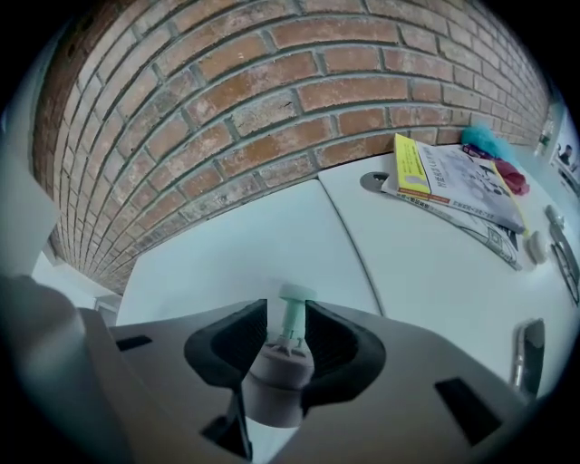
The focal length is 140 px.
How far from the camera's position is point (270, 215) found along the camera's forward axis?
261mm

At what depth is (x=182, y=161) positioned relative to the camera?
22.1 cm

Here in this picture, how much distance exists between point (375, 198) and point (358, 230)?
0.07 m

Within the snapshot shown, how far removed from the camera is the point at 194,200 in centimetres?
29.4

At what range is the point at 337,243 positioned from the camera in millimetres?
183

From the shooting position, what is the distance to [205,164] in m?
0.24

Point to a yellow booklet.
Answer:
(453, 176)

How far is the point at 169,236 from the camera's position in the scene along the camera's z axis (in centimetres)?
37.1

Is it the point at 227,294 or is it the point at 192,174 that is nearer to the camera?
the point at 227,294

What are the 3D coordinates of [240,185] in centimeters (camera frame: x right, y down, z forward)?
(-10.1, -11.0, 28.5)

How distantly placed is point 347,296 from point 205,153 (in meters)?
0.33

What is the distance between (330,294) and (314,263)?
0.05 metres

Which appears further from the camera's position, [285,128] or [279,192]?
[279,192]

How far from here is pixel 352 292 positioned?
13.9 centimetres

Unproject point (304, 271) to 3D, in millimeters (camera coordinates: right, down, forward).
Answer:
(23, 48, 176)

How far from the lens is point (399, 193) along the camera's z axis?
6.35 inches

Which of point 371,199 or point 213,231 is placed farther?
point 213,231

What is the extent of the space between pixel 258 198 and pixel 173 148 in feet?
0.70
